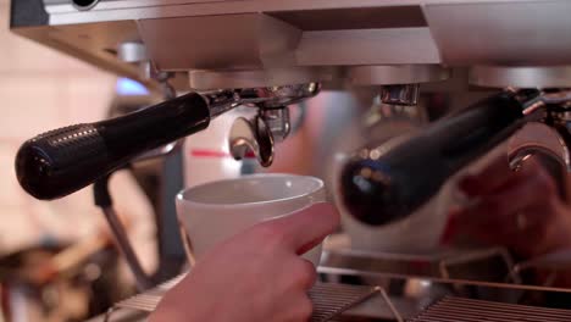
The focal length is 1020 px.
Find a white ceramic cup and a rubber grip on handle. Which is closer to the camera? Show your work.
White ceramic cup: at (243, 207), depth ≈ 64.5 cm
Rubber grip on handle: at (104, 146), depth ≈ 56.4 cm
Depths: 56.4 < 64.5
Closer to the camera: rubber grip on handle
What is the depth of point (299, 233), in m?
0.61
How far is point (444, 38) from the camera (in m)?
0.57
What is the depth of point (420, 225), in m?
0.84
